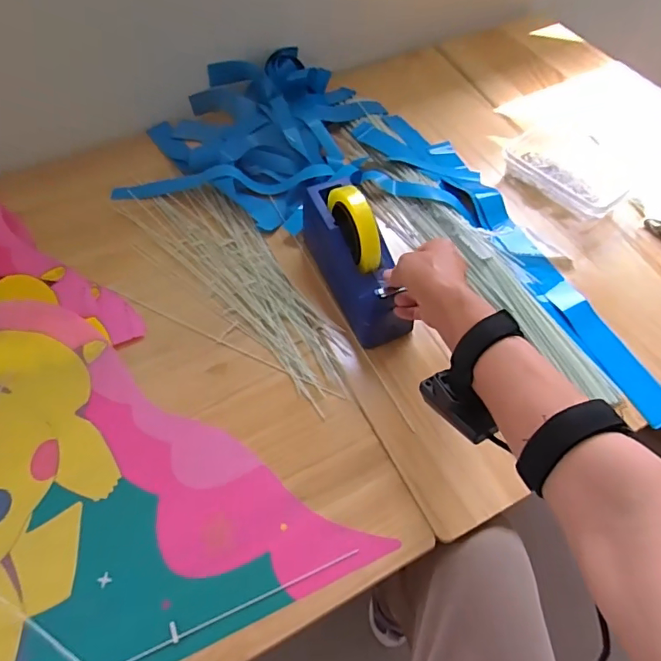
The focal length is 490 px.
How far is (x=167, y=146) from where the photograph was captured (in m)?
0.787

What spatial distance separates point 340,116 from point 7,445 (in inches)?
26.66

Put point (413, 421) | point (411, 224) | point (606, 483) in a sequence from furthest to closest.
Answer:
1. point (411, 224)
2. point (413, 421)
3. point (606, 483)

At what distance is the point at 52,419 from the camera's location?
0.559 metres

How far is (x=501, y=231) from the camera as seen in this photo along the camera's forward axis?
0.680m

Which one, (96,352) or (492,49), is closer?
(96,352)

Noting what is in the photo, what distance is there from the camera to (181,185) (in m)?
0.749

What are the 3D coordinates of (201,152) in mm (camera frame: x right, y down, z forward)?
(-198, -272, 749)

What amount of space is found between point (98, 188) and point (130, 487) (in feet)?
1.568

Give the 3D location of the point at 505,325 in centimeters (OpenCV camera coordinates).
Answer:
(13.1, -0.4, 37.0)

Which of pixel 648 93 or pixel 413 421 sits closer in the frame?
pixel 413 421

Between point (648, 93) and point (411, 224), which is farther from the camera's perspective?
point (648, 93)

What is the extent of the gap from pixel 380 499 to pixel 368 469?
3.2cm

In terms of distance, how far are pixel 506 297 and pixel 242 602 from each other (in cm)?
46.1

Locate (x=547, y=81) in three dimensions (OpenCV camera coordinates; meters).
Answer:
(0.391, -0.450, 0.888)

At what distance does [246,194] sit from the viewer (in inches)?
28.71

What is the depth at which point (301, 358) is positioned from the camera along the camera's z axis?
1.965 feet

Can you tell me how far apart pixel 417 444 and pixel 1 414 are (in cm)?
47.2

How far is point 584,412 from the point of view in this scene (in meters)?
0.295

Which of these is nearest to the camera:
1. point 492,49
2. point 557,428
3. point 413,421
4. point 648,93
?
point 557,428

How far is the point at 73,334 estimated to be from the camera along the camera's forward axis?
603mm

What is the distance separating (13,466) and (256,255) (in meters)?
0.378

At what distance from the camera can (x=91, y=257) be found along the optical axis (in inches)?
27.17
